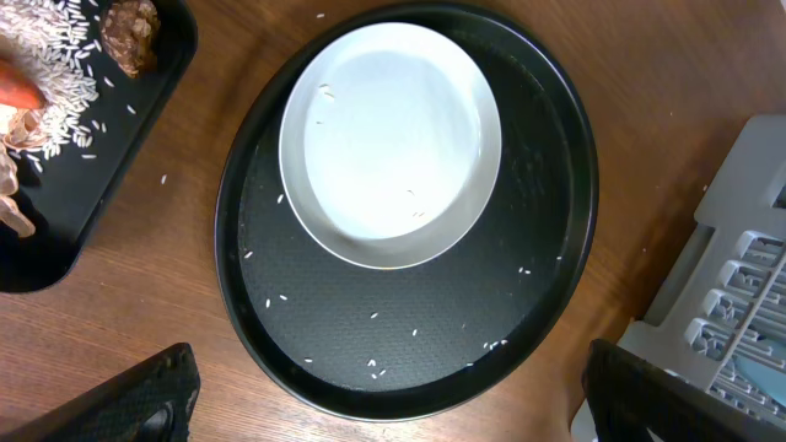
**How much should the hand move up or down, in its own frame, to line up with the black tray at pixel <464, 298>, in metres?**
0.169 metres down

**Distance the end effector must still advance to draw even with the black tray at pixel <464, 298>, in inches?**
9.8 inches

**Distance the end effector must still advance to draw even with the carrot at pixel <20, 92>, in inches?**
6.1 inches

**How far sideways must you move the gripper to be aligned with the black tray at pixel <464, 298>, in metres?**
0.068 metres right

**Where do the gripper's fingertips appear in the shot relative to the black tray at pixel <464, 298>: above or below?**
Below

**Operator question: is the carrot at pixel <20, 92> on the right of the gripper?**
No

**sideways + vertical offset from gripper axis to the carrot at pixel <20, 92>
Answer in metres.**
0.207 metres left, 0.040 metres up

